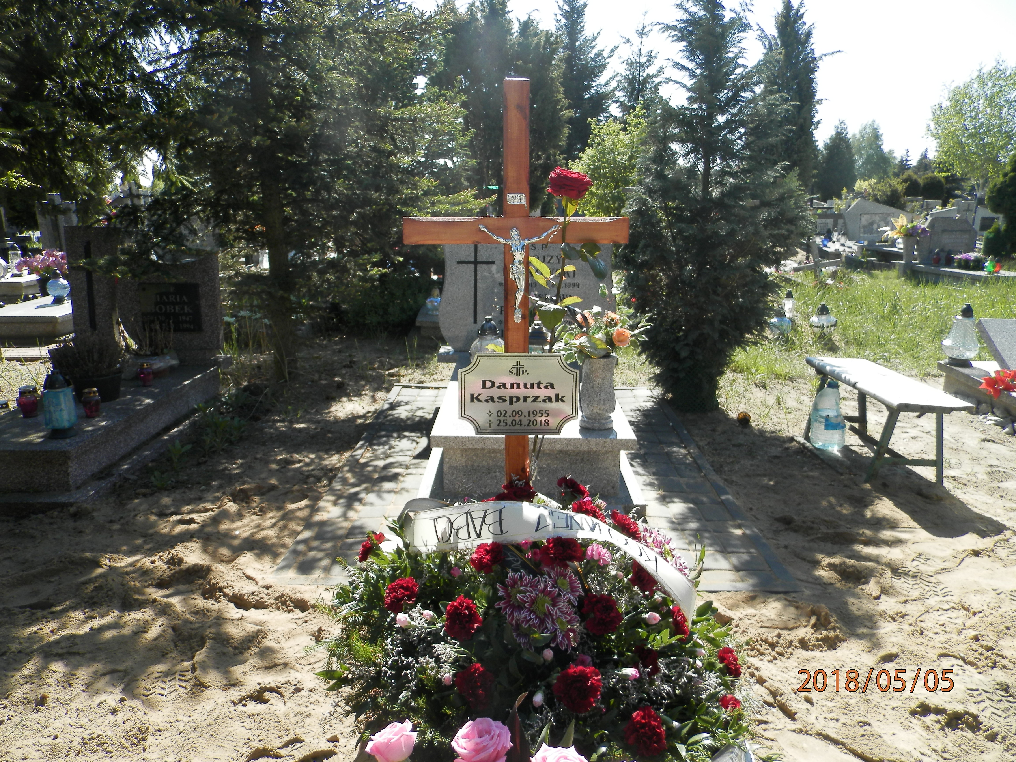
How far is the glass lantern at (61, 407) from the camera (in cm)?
314.4
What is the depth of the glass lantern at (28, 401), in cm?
352.0
